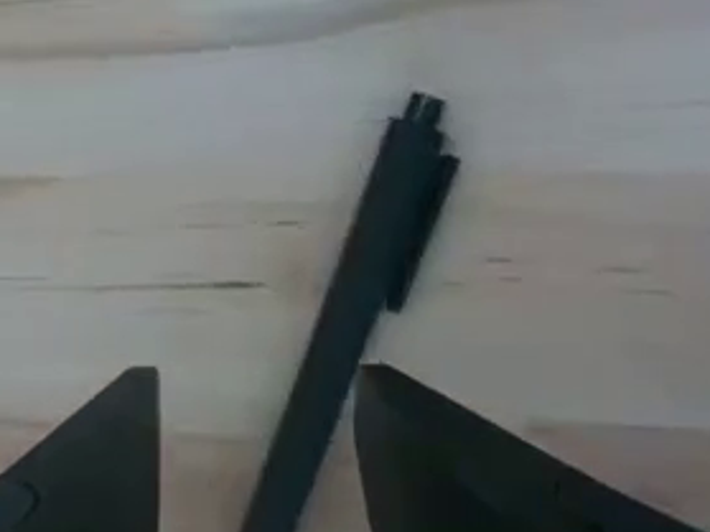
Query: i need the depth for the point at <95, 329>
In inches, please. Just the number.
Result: 6.4
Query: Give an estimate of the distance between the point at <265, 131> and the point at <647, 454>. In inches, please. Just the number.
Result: 3.4
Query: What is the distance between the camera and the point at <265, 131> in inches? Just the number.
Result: 6.0
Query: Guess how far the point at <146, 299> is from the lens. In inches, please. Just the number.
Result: 6.3
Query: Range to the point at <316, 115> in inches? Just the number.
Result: 5.9
